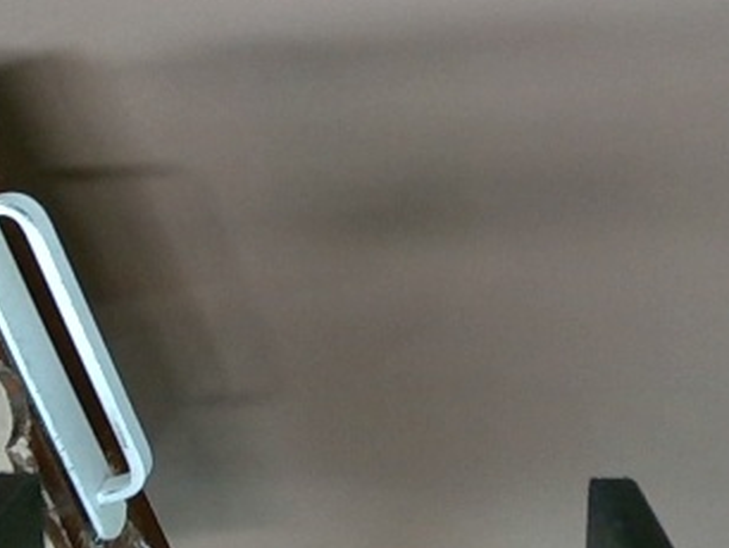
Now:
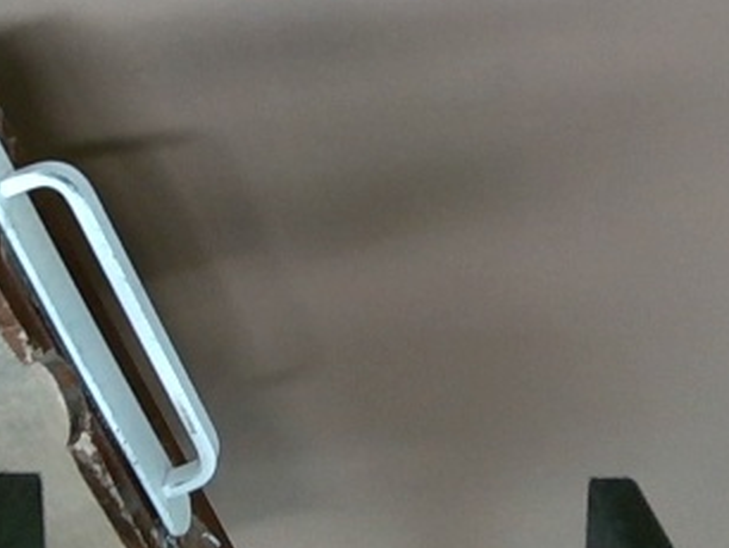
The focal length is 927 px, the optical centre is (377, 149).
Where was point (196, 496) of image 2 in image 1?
[136, 504]
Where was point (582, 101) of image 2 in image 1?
[541, 166]
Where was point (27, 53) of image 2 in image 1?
[34, 83]
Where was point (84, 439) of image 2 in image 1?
[21, 444]
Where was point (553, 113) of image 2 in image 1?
[513, 175]
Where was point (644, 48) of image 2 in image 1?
[603, 121]
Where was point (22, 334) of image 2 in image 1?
out of view
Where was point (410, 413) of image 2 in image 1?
[368, 446]
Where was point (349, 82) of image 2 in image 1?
[320, 131]
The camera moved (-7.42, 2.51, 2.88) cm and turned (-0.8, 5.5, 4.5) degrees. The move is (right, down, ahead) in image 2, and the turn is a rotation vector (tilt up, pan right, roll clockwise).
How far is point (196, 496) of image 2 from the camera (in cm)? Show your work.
Same point in image 1: (136, 504)
Lens distortion: small
With the camera's turn undone = (136, 504) rotated by (0.8, -5.5, -4.5) degrees = (69, 521)
Shift in x = 69 - 196 = -127 px
Pixels from centre = 69 - 377 = -308 px
Depth = (focal length · move right - pixels from centre · move ahead) / shift = (927 · (-7.42) - (-308) · 2.88) / (-127) = (-6878.34 - (-887.04)) / (-127) = -5991.3 / (-127) = 47.2 cm
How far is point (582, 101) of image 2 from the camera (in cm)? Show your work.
Same point in image 1: (541, 166)
Lens distortion: small
With the camera's turn undone = (541, 166) rotated by (0.8, -5.5, -4.5) degrees = (451, 144)
Shift in x = 451 - 582 = -131 px
Pixels from centre = 451 - 377 = 74 px
Depth = (focal length · move right - pixels from centre · move ahead) / shift = (927 · (-7.42) - 74 · 2.88) / (-131) = (-6878.34 - 213.12) / (-131) = -7091.46 / (-131) = 54.1 cm
